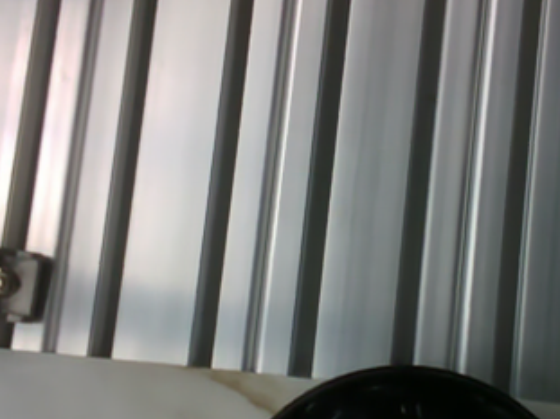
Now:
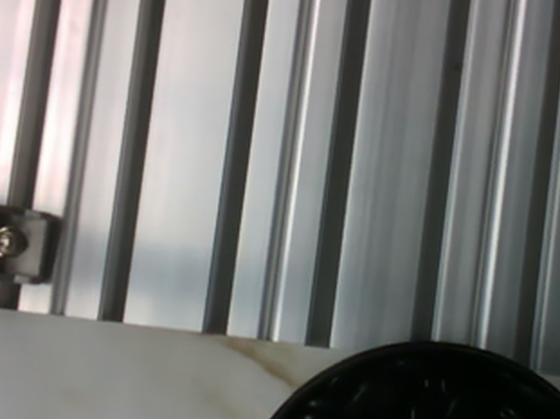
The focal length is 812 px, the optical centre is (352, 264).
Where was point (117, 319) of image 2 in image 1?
[106, 355]
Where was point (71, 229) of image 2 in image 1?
[61, 269]
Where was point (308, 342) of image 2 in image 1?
[291, 373]
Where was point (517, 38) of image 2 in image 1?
[486, 75]
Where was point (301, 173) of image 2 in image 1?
[282, 209]
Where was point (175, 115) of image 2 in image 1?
[161, 158]
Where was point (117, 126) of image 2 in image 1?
[106, 170]
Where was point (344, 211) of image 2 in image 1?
[324, 244]
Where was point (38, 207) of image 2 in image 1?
[31, 249]
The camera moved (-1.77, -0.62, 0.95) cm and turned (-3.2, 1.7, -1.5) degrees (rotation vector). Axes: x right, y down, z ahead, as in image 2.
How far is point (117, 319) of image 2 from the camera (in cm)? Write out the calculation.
Same point in image 1: (106, 355)
Lens distortion: small
With the camera's turn undone = (106, 355) rotated by (3.2, -1.7, 1.5) degrees = (79, 303)
Parallax in x = 79 - 117 = -38 px
Pixels from centre = 79 - 352 = -273 px
Depth = (focal length × move right - pixels from centre × move ahead) / parallax = (812 × (-1.77) - (-273) × 0.95) / (-38) = (-1437.24 - (-259.35)) / (-38) = -1177.89 / (-38) = 31.0 cm
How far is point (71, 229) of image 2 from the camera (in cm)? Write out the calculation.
Same point in image 1: (61, 269)
Lens distortion: small
With the camera's turn undone = (61, 269) rotated by (3.2, -1.7, 1.5) degrees = (34, 215)
Parallax in x = 34 - 71 = -37 px
Pixels from centre = 34 - 352 = -318 px
Depth = (focal length × move right - pixels from centre × move ahead) / parallax = (812 × (-1.77) - (-318) × 0.95) / (-37) = (-1437.24 - (-302.1)) / (-37) = -1135.14 / (-37) = 30.7 cm
